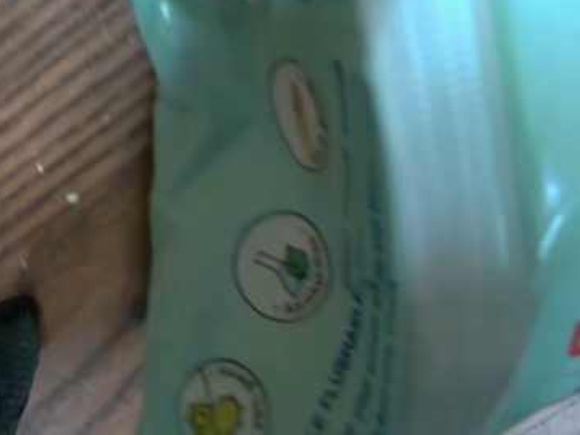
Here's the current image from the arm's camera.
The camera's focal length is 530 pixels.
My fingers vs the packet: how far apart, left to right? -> 0.9 centimetres right or so.
